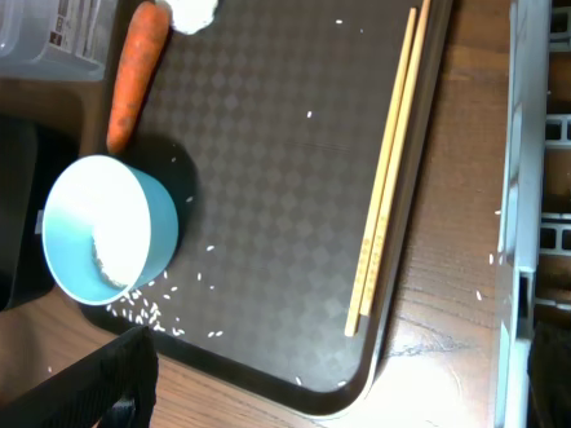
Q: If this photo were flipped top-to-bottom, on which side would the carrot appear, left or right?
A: left
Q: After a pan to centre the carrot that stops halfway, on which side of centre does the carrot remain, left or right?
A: left
